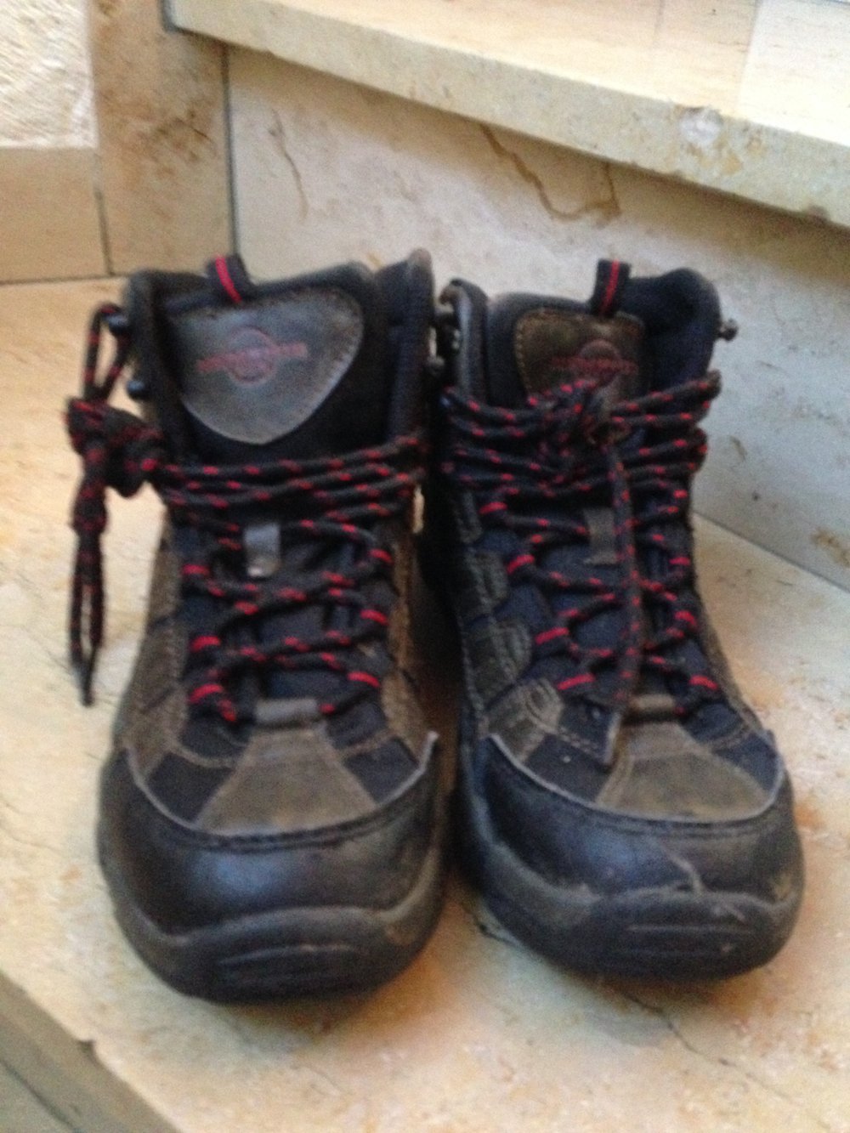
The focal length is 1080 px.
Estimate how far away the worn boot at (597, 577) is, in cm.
38.7
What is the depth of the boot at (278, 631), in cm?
37.6
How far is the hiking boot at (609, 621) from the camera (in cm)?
38.7
